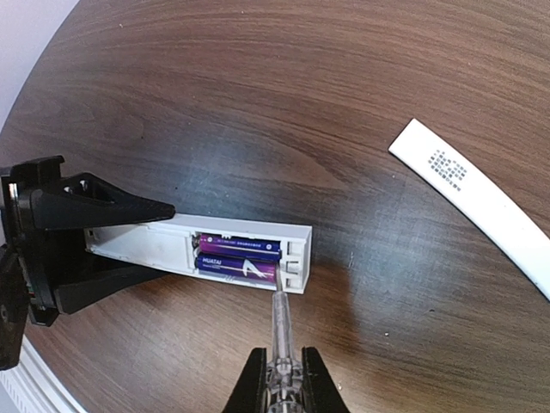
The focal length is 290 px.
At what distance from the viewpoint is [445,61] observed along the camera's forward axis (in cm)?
17.5

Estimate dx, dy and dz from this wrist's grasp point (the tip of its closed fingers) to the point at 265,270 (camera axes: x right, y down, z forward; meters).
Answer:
(-0.008, -0.023, 0.046)

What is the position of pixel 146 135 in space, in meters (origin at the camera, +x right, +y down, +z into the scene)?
(-0.115, -0.060, 0.230)

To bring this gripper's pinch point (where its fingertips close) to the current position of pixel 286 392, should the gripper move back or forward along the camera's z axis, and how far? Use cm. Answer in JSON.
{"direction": "back", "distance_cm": 2.8}

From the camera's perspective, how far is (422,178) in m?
0.16

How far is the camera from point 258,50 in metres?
0.22

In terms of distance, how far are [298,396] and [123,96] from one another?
298 millimetres

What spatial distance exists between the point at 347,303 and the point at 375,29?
20.4 centimetres

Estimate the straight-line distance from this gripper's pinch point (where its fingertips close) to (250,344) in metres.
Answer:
0.08

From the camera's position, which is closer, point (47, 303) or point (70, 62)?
point (47, 303)

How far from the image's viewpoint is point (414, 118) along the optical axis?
0.17m

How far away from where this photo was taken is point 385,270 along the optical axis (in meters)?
0.16

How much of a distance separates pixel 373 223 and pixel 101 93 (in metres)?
0.31

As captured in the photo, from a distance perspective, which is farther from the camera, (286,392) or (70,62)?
(70,62)

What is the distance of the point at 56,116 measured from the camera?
11.56 inches

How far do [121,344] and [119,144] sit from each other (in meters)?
0.17

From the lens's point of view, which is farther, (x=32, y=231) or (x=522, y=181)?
(x=522, y=181)

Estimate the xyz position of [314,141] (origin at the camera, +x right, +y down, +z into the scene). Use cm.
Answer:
(2.3, -4.1, 18.7)

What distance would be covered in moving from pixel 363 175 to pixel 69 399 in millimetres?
339

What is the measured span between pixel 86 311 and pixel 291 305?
7.32 inches

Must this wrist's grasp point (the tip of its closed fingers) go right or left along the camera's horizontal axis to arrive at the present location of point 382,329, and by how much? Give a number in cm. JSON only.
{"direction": "right", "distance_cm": 5.7}

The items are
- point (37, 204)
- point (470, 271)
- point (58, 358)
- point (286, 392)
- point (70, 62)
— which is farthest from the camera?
point (70, 62)

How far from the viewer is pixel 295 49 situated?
211 millimetres

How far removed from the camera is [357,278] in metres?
0.16

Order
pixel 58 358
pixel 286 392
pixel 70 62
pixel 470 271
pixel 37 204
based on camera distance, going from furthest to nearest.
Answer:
1. pixel 70 62
2. pixel 58 358
3. pixel 470 271
4. pixel 37 204
5. pixel 286 392

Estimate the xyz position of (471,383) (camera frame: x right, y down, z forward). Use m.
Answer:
(0.115, 0.106, 0.125)

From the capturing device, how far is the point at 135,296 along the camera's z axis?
0.645 ft
